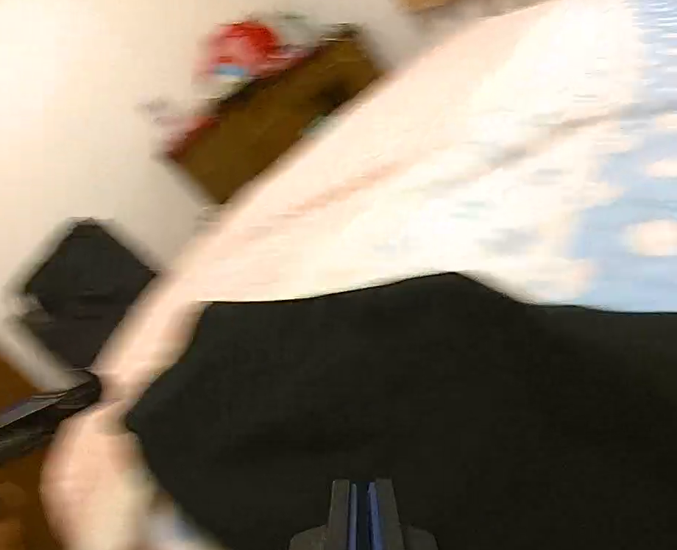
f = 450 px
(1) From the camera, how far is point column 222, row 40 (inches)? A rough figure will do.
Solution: 91 inches.
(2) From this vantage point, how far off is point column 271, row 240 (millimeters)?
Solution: 546 millimeters.
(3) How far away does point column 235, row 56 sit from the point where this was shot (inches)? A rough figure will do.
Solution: 91 inches.
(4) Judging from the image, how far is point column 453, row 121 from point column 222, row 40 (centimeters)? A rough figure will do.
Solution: 229 centimeters.
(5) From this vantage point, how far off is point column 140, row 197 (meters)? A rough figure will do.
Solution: 2.10 meters.
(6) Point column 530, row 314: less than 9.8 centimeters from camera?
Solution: Nope.
